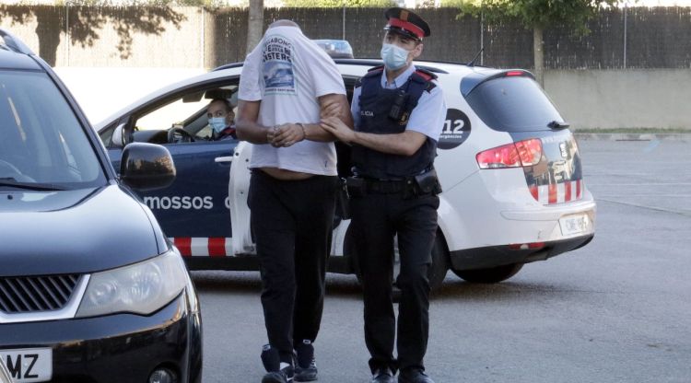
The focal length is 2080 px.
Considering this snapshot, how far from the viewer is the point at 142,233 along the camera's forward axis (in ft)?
23.5

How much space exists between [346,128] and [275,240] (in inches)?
24.8

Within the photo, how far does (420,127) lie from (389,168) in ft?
0.81

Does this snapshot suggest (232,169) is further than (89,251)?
Yes

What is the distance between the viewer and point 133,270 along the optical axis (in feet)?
22.3

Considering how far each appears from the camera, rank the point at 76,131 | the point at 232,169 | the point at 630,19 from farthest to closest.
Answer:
the point at 630,19, the point at 232,169, the point at 76,131

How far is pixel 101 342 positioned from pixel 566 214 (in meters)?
7.45

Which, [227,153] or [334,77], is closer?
[334,77]

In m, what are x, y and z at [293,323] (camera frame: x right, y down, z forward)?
(-0.25, 0.64, 10.04)

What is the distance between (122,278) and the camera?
6719 millimetres

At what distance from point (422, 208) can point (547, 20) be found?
135 feet

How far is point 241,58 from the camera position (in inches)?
2034

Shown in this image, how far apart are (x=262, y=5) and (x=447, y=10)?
662cm

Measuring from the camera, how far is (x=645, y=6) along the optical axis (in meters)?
52.3

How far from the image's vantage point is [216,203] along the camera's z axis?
13.7 m

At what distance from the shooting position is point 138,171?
838cm

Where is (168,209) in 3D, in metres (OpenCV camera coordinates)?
(-1.18, 0.12, 13.83)

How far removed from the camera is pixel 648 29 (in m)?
52.1

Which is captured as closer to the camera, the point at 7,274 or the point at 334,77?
the point at 7,274

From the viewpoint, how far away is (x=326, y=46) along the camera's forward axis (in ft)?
46.6

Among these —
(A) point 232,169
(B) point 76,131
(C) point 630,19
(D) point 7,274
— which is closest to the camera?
(D) point 7,274

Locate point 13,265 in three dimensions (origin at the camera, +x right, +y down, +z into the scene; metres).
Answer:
(-1.03, 0.23, 6.47)

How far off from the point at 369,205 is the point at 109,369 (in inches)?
130
